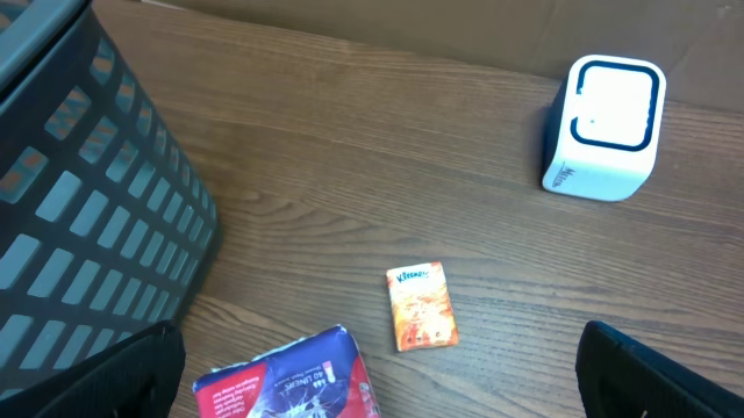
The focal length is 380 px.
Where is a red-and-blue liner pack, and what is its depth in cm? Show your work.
Position in the image: (306, 381)
Endpoints: (214, 371), (365, 371)
Size in pixels = 365 − 214 = 151 px
Physical size ≈ 12.5 cm
Distance = focal length × physical size ÷ size in pixels = 380 × 12.5 ÷ 151 = 31.5 cm
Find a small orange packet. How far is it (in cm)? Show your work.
Position in the image: (416, 283)
Endpoints: (416, 265), (428, 348)
Size in pixels = √((428 − 416)² + (348 − 265)²) = 84 px
Physical size ≈ 7.3 cm
Distance = focal length × physical size ÷ size in pixels = 380 × 7.3 ÷ 84 = 33.0 cm
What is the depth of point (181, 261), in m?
0.33
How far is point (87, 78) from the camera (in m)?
0.19
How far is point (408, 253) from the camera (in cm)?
39.0
